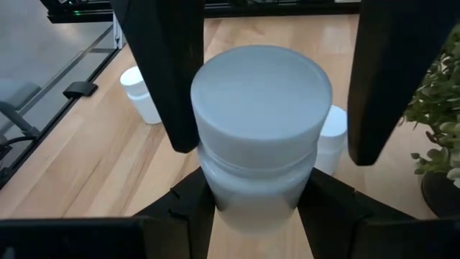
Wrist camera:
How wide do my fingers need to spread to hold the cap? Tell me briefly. Something like 3.2cm.
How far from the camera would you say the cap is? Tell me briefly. Somewhere near 5.6cm.
